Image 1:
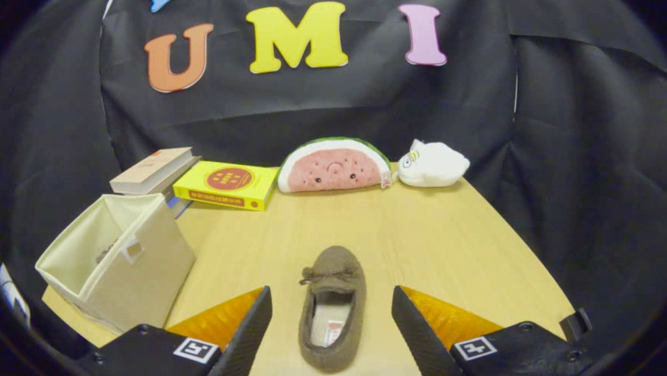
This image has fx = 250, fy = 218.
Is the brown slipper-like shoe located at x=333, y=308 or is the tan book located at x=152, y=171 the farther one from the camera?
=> The tan book.
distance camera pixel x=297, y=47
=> The depth is 0.727 m.
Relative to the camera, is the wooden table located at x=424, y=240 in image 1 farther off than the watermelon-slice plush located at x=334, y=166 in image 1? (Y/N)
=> N
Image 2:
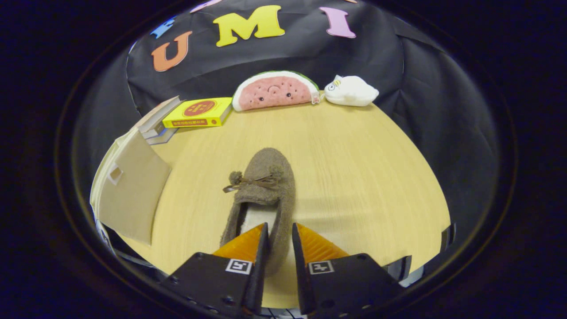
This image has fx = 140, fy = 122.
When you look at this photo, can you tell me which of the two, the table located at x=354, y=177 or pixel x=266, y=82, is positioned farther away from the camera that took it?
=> Pixel x=266, y=82.
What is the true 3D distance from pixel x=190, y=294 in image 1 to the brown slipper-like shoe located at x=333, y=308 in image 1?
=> Around 0.238 m, point to point.
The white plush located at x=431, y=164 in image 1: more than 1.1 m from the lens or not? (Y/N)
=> N
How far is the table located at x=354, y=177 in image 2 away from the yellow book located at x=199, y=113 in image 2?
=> It's about 0.502 m.
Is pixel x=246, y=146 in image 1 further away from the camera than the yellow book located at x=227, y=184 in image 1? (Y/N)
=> Y
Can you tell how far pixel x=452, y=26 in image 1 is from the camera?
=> Approximately 0.641 m.
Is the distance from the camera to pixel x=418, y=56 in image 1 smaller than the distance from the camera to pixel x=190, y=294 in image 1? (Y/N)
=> N
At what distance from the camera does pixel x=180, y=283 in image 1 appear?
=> Maybe 0.332 m.
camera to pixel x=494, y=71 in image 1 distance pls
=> 0.716 m.
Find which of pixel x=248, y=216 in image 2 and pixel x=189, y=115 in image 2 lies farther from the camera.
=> Pixel x=189, y=115 in image 2 is the farther one.
